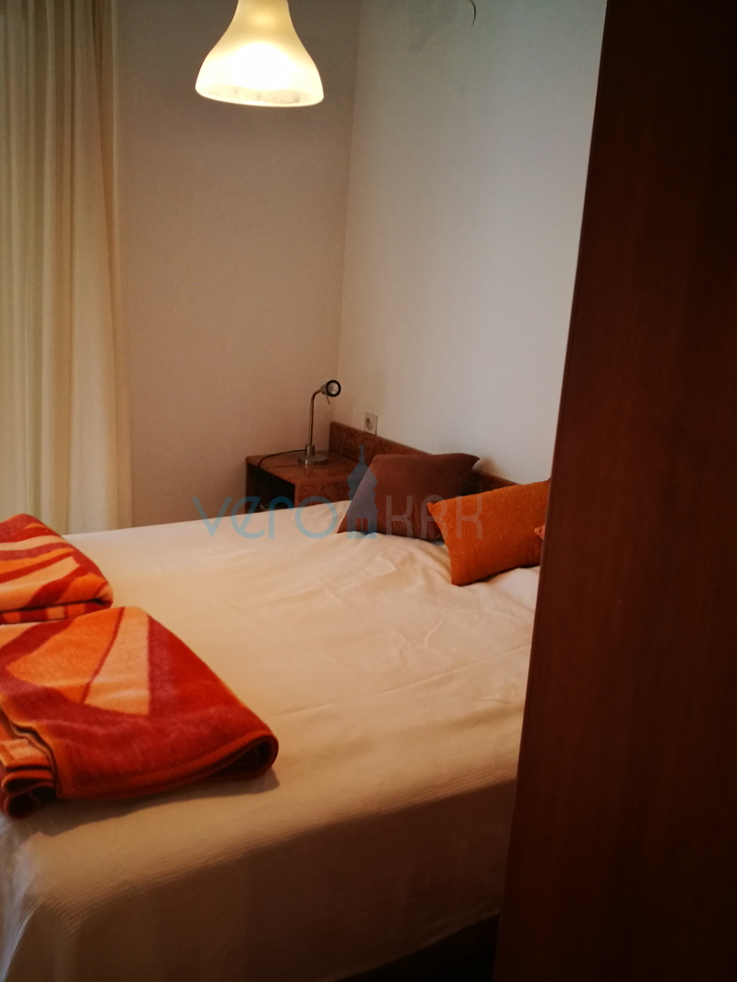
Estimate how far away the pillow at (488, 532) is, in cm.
314.2
